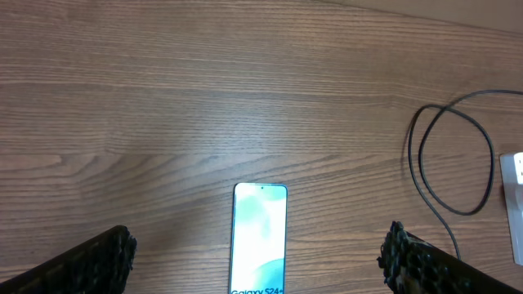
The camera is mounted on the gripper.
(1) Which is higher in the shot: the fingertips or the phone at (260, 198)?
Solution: the phone at (260, 198)
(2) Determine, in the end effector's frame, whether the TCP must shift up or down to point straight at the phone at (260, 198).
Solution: down
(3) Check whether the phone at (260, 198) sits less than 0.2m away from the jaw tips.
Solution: no
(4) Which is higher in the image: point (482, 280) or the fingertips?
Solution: the fingertips
